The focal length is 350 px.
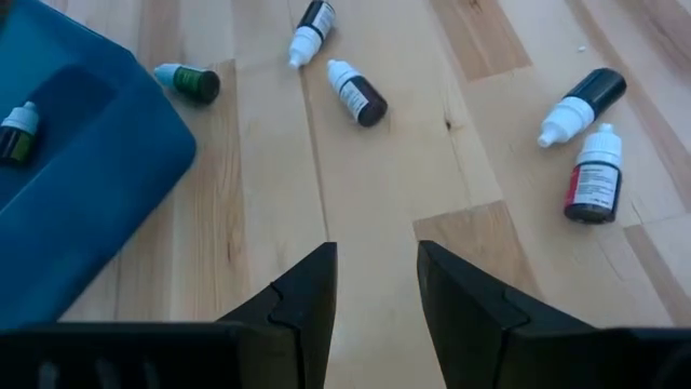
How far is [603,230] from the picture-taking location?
6.17 inches

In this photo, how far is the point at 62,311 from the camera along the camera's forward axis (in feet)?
0.614

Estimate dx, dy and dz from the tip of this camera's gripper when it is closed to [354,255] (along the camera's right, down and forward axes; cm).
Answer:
(-0.7, 0.9, 6.4)

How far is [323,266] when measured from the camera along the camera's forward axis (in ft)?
0.281

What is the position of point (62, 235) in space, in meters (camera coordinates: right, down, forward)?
(-0.134, 0.017, 0.162)

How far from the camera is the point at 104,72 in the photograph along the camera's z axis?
224mm

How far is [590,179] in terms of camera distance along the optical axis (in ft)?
0.492

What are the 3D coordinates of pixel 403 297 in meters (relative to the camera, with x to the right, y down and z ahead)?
(0.026, 0.046, 0.161)

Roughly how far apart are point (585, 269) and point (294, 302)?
0.469ft

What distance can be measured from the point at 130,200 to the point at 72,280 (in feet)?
0.166

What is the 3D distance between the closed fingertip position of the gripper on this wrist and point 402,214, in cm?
7.0

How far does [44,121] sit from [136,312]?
174 millimetres

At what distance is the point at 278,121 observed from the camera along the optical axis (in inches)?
8.44

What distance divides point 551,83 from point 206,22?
242 mm

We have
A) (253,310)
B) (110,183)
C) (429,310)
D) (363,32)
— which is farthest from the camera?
(363,32)

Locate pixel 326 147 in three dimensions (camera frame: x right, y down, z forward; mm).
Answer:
(-12, -29, 201)

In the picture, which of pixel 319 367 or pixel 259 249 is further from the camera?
pixel 259 249

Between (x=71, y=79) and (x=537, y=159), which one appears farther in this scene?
(x=71, y=79)

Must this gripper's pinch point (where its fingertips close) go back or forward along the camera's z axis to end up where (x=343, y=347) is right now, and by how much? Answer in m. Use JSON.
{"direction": "forward", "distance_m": 0.048}

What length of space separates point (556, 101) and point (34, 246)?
0.264m

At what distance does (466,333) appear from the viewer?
0.072m

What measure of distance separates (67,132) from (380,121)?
219 millimetres

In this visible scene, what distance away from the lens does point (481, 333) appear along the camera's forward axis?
0.218 ft

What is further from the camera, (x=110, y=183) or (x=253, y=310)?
(x=110, y=183)

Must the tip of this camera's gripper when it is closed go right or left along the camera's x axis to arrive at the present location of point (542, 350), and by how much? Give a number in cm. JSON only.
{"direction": "right", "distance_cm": 1.7}

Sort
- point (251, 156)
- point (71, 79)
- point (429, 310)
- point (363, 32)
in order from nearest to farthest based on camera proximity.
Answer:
1. point (429, 310)
2. point (251, 156)
3. point (363, 32)
4. point (71, 79)

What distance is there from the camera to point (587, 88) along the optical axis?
166mm
